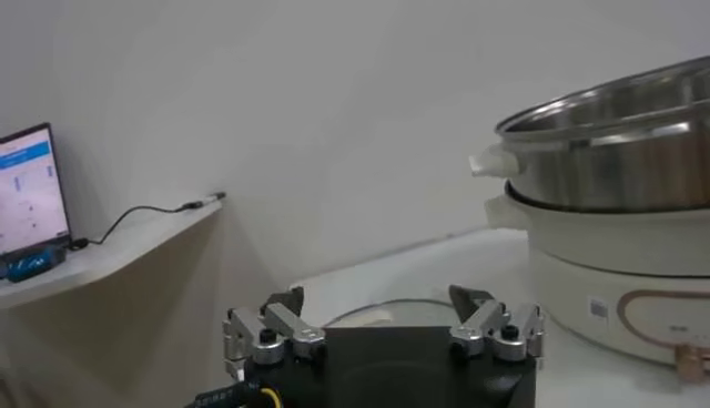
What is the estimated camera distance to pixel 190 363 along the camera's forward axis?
2.736 ft

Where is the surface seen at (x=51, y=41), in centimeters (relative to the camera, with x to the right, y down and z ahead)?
(-56.7, -31.4, 67.8)

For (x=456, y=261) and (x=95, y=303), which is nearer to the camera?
(x=456, y=261)

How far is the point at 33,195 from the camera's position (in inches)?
27.69

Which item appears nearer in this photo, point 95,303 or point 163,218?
point 163,218

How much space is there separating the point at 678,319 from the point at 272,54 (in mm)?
662

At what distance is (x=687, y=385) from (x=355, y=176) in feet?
1.754

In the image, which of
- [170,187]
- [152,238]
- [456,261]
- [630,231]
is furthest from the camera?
[170,187]

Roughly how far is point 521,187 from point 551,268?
0.085 metres

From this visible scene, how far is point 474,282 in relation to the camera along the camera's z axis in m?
0.535

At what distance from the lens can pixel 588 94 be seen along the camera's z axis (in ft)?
1.524

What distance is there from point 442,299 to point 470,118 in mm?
343

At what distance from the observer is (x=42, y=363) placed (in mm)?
856

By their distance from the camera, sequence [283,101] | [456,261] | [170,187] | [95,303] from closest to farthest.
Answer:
[456,261], [283,101], [170,187], [95,303]

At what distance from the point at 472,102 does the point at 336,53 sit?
0.259 m

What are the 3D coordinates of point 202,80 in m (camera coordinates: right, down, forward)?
(-0.285, -0.241, 0.679)

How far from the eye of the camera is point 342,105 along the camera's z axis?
676 millimetres

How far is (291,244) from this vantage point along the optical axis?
29.51 inches

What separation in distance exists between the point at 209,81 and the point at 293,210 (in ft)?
0.941

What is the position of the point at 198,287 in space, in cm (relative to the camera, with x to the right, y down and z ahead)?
(-33.8, 16.7, 78.5)

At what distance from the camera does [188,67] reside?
67.5 centimetres

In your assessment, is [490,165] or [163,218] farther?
[163,218]

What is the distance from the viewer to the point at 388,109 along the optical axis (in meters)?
0.672
